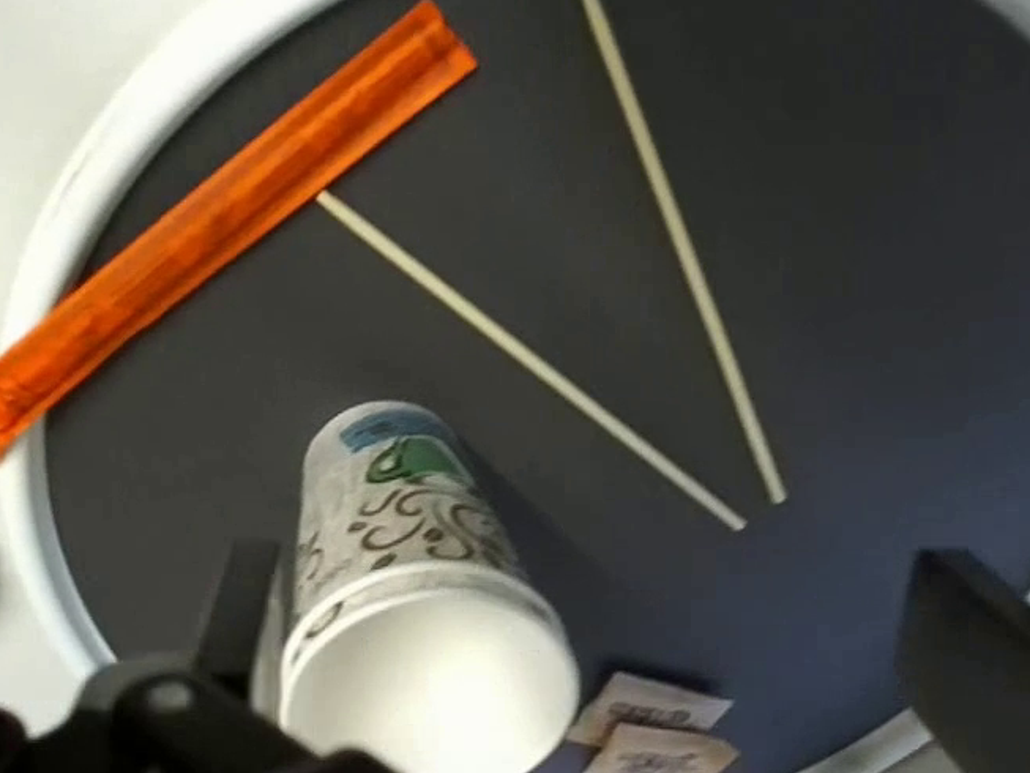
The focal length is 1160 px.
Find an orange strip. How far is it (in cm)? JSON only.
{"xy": [407, 68], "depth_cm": 35.0}
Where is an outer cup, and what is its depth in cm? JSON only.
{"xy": [429, 675], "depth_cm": 31.1}
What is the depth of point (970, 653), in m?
0.14
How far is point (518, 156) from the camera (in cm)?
37.5
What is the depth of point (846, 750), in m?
0.56
